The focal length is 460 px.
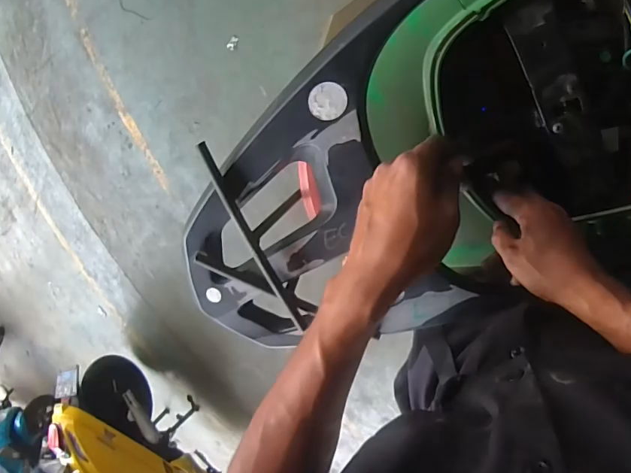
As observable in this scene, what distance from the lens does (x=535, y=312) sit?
35.7cm

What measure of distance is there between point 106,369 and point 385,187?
2.388 metres

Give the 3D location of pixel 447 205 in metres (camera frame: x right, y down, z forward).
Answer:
(0.092, -0.022, 0.317)

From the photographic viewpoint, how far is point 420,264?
0.312m

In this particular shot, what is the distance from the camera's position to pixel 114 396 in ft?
7.064

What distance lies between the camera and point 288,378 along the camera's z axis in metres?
0.328

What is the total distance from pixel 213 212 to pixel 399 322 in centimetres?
20.8

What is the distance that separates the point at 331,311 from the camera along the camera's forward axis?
320mm

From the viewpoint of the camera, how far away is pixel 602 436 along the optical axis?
7.65 inches

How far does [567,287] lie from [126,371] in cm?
244.6

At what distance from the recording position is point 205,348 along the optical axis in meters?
2.158

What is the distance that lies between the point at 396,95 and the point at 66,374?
2155mm

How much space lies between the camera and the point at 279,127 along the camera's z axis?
38.2 cm

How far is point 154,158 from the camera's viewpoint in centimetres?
164.8

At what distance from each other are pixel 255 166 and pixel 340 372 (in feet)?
0.617

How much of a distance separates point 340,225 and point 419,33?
194 mm

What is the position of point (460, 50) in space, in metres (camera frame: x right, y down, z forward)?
(0.129, -0.186, 0.413)

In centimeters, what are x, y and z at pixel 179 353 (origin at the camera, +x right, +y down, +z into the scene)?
(-73.3, 56.5, 229.1)
